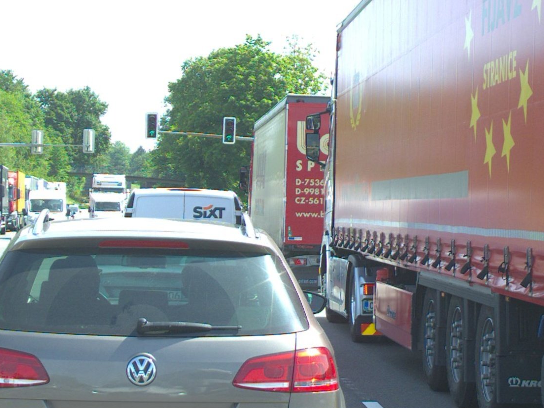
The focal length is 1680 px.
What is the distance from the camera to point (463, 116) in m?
13.2

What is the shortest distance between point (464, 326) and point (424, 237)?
72.0 inches

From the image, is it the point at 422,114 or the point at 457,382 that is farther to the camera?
the point at 422,114

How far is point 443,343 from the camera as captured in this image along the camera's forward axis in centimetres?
1475

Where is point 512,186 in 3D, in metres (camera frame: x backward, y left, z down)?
(-11.11, -1.58, -0.11)

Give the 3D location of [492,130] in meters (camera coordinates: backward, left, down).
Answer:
(-11.92, -1.55, -0.51)

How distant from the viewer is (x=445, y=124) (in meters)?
14.2

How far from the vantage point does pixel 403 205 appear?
16678mm

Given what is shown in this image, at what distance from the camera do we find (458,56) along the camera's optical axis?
44.4 ft

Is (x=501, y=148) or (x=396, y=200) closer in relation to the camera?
(x=501, y=148)

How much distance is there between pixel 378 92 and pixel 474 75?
628 centimetres

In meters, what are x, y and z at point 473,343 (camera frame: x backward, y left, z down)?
(-13.41, -1.60, 1.10)

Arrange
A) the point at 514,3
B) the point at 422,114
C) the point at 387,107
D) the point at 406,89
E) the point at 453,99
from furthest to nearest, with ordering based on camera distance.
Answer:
the point at 387,107, the point at 406,89, the point at 422,114, the point at 453,99, the point at 514,3

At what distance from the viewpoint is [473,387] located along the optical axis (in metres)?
13.1

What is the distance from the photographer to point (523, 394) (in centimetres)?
1113

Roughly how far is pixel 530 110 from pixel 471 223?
7.22ft

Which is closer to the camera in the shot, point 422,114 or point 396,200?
point 422,114

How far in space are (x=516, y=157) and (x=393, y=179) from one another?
22.2 ft

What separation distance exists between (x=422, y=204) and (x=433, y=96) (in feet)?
3.61

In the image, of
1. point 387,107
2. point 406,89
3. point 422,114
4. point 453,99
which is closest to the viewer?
point 453,99

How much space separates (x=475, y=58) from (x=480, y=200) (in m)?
1.17

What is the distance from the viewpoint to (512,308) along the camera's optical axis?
11.2 m

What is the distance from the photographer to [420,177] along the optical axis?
51.4ft
